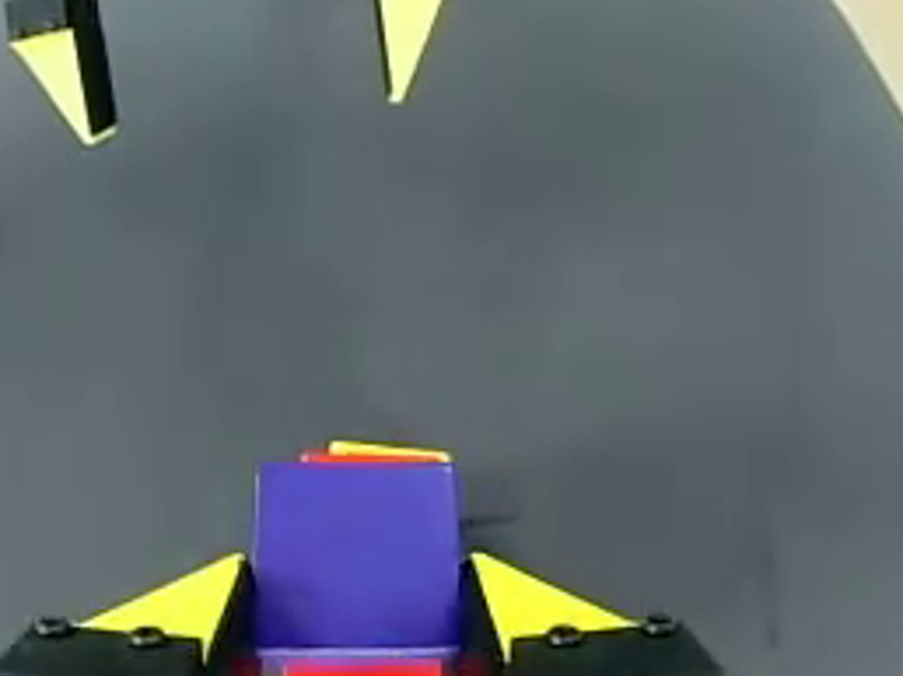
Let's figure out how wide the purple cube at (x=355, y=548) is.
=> roughly 3.0 cm
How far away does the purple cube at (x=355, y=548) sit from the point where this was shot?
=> Maybe 10.1 cm.
